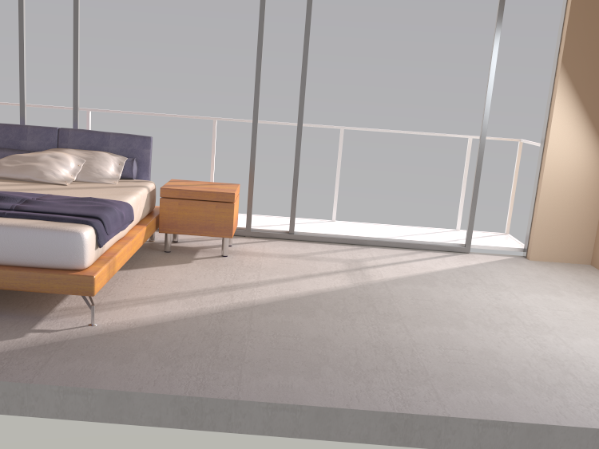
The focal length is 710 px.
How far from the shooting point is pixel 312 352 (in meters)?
4.00

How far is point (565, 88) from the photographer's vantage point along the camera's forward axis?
6.56 meters

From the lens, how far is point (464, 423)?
3.35m

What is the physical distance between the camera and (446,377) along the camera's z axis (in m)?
3.81

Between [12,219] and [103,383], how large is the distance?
4.56 ft

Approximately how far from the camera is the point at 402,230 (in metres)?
7.48

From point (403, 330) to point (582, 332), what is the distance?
1.25 meters

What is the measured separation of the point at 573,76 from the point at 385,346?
12.0ft

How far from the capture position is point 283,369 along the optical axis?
373 centimetres

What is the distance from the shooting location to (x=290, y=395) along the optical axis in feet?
11.2

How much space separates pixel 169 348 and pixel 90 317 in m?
0.69

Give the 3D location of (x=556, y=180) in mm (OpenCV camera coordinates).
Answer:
(2378, -403, 6717)

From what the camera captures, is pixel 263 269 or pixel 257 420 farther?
pixel 263 269

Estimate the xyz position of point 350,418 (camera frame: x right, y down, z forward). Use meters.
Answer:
(0.24, 0.92, 3.34)

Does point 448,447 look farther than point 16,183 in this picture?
No

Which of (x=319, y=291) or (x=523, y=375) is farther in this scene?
(x=319, y=291)

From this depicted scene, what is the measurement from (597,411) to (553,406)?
0.69 ft

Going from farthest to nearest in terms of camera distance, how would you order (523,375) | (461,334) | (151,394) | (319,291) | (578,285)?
(578,285) > (319,291) > (461,334) > (523,375) > (151,394)

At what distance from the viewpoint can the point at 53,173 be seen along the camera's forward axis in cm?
567

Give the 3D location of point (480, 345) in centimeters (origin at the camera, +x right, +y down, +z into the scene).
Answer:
(110, 74, 436)

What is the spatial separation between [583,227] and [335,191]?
8.03 ft

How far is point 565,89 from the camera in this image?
6561mm

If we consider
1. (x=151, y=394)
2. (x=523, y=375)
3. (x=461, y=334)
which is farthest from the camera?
(x=461, y=334)
